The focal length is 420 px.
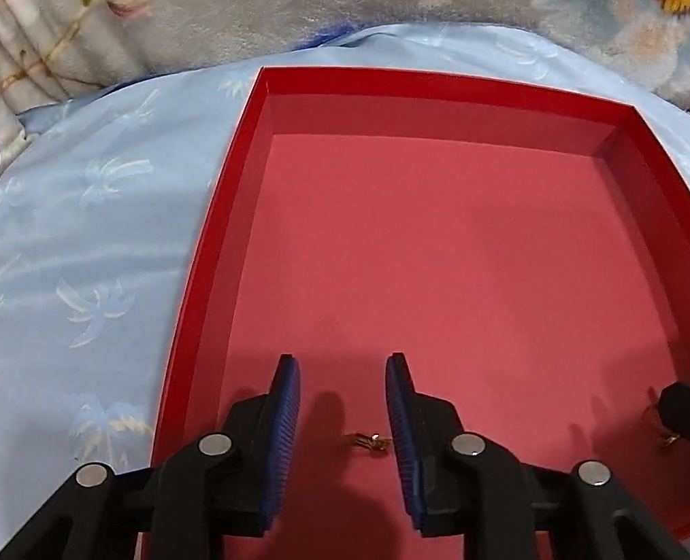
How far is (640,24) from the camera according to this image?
9.31 inches

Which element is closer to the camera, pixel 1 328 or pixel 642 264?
pixel 1 328

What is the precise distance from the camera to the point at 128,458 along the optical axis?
14.5 centimetres

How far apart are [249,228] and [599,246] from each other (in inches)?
7.65

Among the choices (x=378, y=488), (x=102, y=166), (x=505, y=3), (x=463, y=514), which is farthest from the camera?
(x=505, y=3)

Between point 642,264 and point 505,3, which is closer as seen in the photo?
point 642,264

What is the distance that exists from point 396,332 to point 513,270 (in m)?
0.071

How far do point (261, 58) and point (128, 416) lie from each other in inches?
10.92

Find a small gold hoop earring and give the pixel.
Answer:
(369, 440)

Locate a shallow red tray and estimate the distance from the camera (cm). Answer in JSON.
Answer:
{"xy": [674, 195], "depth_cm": 18.8}

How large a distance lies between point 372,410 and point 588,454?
97mm

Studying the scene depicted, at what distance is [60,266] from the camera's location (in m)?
0.199

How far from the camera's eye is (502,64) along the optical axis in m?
0.272

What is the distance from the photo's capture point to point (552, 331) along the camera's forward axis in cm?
17.9

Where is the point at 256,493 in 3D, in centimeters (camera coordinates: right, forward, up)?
(-1.6, 7.0, -4.0)

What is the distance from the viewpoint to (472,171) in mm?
235

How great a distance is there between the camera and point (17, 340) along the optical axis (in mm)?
171

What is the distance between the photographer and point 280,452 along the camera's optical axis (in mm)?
86

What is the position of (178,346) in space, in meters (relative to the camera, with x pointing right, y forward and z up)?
(-0.054, 0.128, -0.022)
